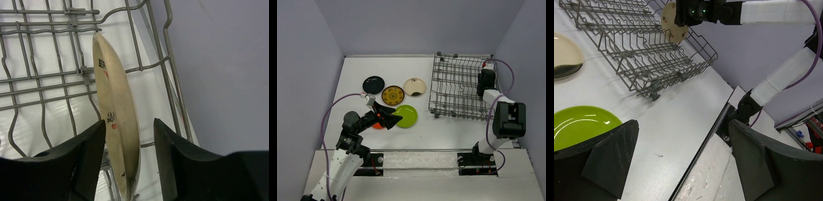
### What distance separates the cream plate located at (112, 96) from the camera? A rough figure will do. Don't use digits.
eleven centimetres

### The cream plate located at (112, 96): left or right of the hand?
left

